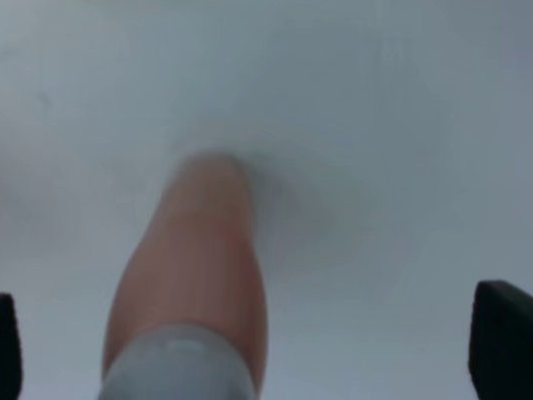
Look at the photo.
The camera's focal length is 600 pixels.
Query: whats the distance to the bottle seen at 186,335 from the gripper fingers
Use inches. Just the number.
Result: 0.7
